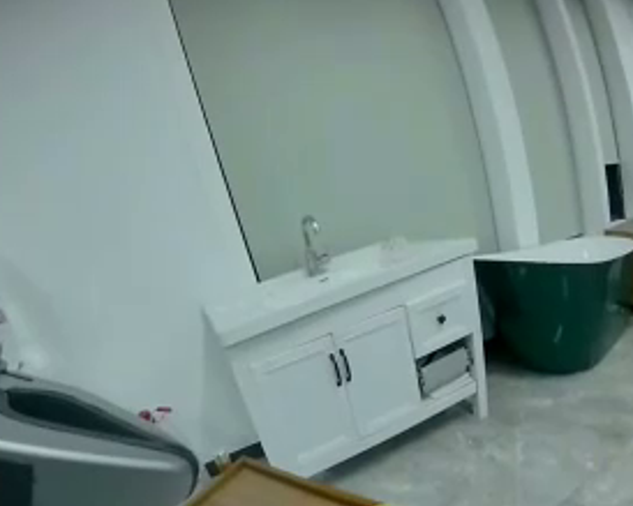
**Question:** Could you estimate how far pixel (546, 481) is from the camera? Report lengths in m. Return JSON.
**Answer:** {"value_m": 0.89}

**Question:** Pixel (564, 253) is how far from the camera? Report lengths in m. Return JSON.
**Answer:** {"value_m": 1.83}

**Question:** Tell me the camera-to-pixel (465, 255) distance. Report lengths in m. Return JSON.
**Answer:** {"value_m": 1.28}

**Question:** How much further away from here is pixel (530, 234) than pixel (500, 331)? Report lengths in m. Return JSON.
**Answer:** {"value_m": 0.35}

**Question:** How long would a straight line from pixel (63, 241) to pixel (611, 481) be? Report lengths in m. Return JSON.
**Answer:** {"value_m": 2.22}

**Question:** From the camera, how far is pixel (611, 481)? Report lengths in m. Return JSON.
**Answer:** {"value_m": 0.78}

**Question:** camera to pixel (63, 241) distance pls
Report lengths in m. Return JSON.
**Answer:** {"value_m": 1.24}

